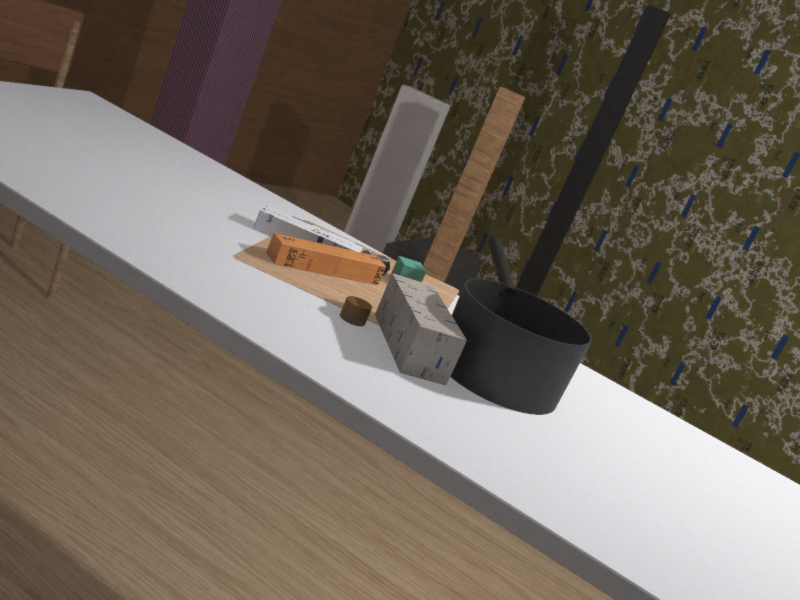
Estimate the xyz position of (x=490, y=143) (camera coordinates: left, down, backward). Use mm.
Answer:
(-305, -527, -3115)

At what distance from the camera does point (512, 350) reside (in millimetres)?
1254

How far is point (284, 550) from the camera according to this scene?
2260mm

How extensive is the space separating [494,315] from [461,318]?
0.063m

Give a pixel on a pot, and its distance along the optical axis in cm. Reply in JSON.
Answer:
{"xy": [512, 351], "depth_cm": 125.4}

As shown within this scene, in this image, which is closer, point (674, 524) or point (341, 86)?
point (674, 524)

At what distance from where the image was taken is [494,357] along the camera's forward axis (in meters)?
1.264

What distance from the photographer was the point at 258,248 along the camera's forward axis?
149.3cm

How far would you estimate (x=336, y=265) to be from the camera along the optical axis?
1.504 m

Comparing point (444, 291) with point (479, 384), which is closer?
point (479, 384)

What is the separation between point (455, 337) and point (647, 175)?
3.183 meters

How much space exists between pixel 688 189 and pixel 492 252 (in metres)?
2.762

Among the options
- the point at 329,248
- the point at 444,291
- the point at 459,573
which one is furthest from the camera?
the point at 459,573

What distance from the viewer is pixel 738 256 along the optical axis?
3.847 metres

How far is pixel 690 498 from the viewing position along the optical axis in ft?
4.077

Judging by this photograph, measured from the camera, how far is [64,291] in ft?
10.130

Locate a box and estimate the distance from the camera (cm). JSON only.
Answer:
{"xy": [419, 330], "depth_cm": 122.7}

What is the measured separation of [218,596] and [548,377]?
1096 mm

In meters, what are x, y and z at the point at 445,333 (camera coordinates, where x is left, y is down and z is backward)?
(-0.061, 0.045, -1.237)
